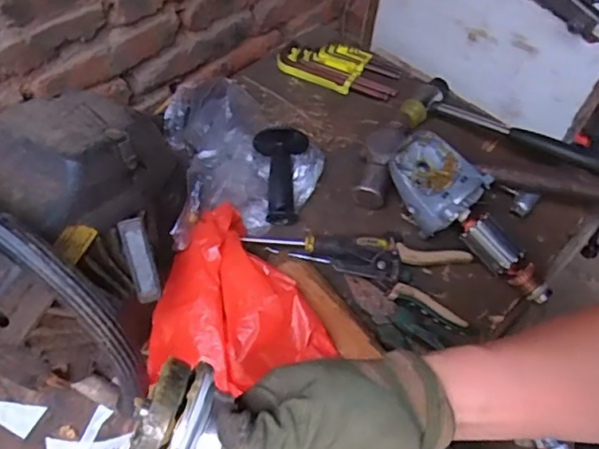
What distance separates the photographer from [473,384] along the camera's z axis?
0.326m

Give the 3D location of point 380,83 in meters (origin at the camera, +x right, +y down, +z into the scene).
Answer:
(0.111, -0.195, 0.761)

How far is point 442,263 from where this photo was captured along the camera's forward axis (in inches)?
23.73

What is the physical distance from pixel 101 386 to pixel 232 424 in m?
0.311

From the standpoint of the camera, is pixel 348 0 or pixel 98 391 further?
pixel 348 0

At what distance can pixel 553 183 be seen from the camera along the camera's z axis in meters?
0.610

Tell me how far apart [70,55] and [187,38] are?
0.199 m

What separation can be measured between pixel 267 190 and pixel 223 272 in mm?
172

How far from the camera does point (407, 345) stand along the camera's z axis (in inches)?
21.51

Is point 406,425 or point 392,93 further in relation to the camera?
point 392,93

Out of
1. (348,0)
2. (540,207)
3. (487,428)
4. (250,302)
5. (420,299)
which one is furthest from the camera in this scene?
(348,0)

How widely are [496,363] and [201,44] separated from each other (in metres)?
0.733

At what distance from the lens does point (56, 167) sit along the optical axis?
0.435 meters

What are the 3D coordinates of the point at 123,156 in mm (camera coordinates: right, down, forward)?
(-150, -58, 466)

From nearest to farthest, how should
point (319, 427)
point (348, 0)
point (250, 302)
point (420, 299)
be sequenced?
point (319, 427) < point (250, 302) < point (420, 299) < point (348, 0)

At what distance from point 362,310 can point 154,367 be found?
0.217 meters

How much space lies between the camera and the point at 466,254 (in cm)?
60.0

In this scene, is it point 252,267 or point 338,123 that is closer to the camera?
point 252,267

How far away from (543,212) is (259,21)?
0.585m

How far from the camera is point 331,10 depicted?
108.4 cm

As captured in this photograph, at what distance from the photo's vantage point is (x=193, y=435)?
262mm

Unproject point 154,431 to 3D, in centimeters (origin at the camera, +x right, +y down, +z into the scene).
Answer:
(-7.2, 10.2, 27.0)

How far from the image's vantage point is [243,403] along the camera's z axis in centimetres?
31.4
